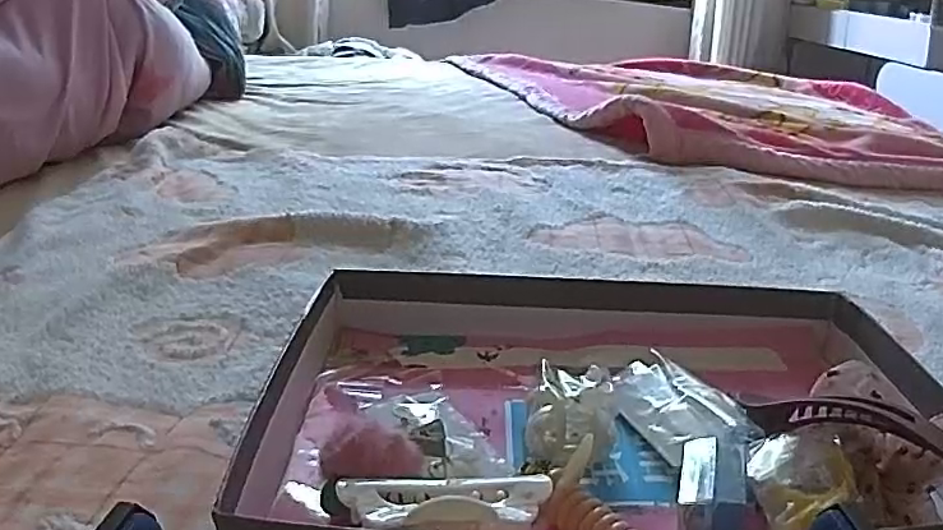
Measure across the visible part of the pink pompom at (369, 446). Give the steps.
Real size ≈ 3.5 cm
Edges: (320, 449), (417, 445)
Size in pixels = √((417 - 320)² + (449 - 445)²) = 97 px
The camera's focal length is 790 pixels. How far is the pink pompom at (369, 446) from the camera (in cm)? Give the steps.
Depth = focal length · real size / size in pixels = 790 · 3.5 / 97 = 28.5 cm
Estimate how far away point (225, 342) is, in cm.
43.0
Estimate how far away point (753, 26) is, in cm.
276.6
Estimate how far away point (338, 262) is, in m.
0.547
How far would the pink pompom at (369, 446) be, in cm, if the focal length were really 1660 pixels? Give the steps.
Depth = focal length · real size / size in pixels = 1660 · 3.5 / 97 = 59.9 cm
